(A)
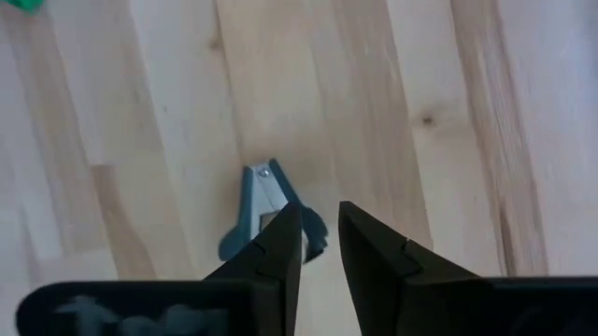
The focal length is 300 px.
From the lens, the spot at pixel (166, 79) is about 6.4 in away.
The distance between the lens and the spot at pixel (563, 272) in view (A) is 6.5 in.
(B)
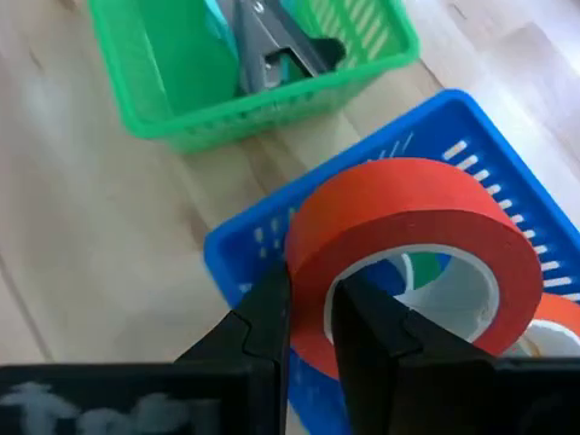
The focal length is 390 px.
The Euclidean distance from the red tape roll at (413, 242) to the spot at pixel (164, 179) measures 5.2 in.
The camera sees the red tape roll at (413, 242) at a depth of 3.4 in.
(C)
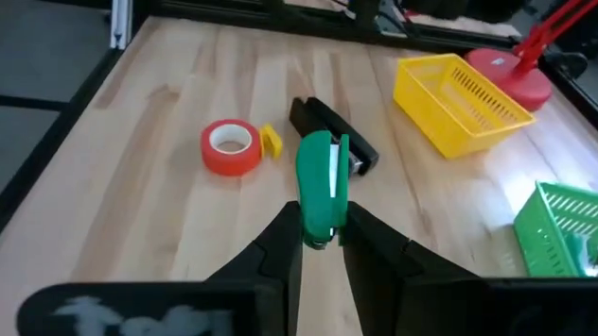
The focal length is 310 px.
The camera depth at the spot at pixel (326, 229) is 3.6 in.
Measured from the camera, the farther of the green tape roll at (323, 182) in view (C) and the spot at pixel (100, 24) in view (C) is the spot at pixel (100, 24) in view (C).
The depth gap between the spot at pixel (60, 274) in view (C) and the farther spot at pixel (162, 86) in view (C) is 6.2 in.
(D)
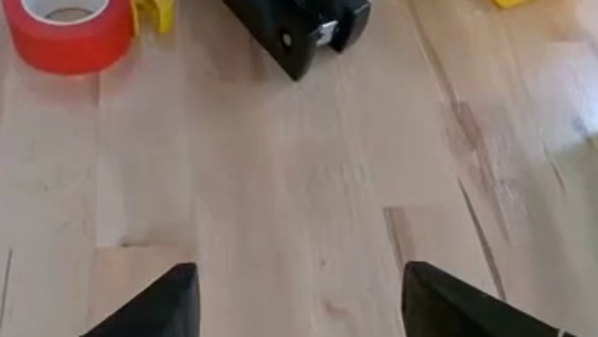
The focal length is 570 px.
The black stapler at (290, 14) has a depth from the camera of 11.9 in.
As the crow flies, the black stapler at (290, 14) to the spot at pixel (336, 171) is 3.4 in.
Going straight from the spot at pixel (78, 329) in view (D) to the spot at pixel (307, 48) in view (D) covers 6.9 in.
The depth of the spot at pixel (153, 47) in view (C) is 17.4 in.
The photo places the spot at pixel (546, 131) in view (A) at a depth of 6.2 in.
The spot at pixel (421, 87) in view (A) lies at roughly 6.2 in from the camera.
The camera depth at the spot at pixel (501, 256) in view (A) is 6.5 in.
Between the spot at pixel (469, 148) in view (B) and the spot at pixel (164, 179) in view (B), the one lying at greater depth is the spot at pixel (164, 179) in view (B).
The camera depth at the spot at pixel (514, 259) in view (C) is 11.9 in.
